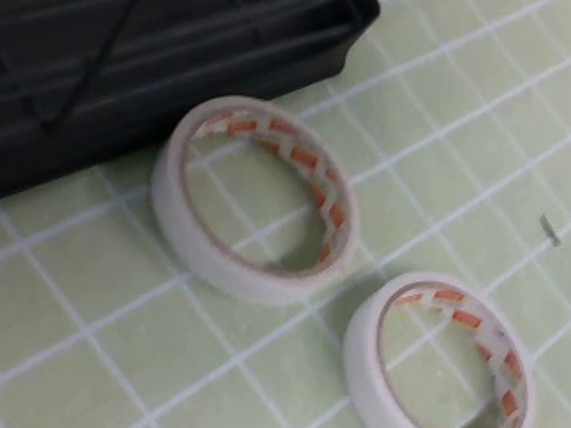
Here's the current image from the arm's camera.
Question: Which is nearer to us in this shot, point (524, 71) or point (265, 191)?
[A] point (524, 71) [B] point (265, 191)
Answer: [B]

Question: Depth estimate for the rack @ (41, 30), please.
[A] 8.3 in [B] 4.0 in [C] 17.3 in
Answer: [C]

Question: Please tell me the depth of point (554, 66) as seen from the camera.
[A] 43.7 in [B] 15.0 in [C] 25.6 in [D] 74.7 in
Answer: [C]

